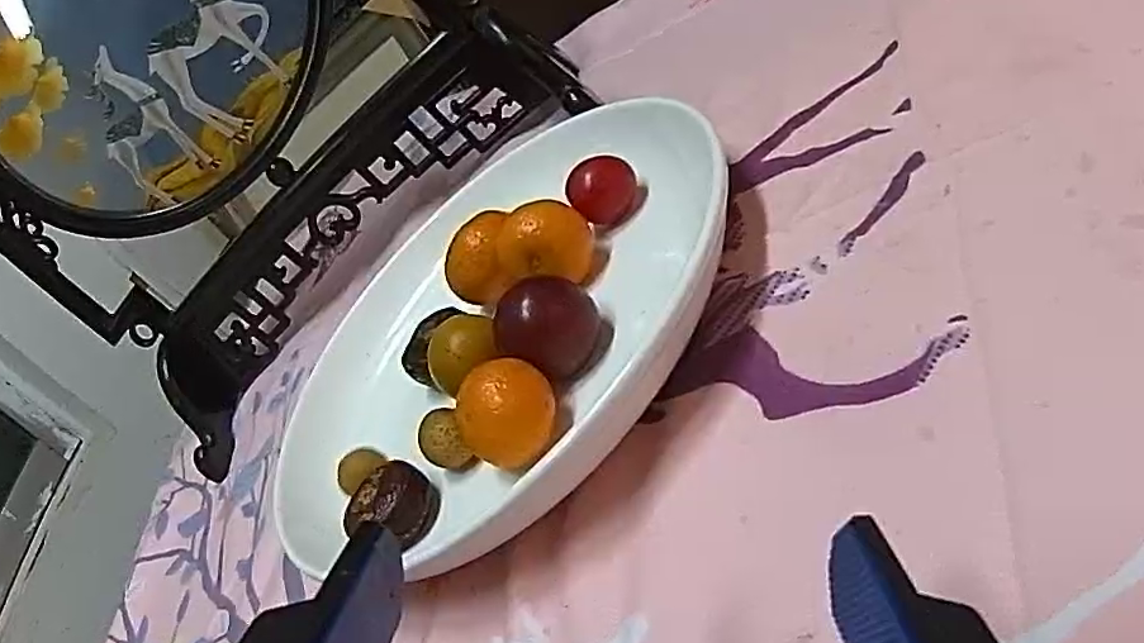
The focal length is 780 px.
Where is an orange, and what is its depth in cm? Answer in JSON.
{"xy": [502, 400], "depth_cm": 26.2}
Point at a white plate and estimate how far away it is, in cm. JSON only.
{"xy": [664, 148], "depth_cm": 33.5}
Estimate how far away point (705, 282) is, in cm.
24.6
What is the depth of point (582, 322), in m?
0.283
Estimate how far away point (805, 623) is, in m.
0.181
